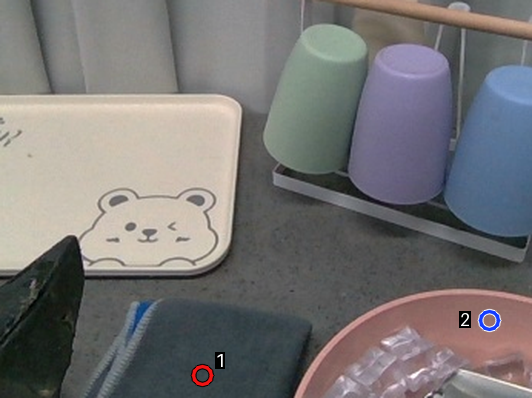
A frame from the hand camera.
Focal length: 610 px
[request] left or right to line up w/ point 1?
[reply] left
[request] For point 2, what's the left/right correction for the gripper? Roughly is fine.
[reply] right: 4 inches
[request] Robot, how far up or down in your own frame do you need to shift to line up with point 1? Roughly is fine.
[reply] down: 10 inches
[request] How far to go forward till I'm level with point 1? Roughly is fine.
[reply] 7 inches
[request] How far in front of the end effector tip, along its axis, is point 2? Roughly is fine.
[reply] 6 inches
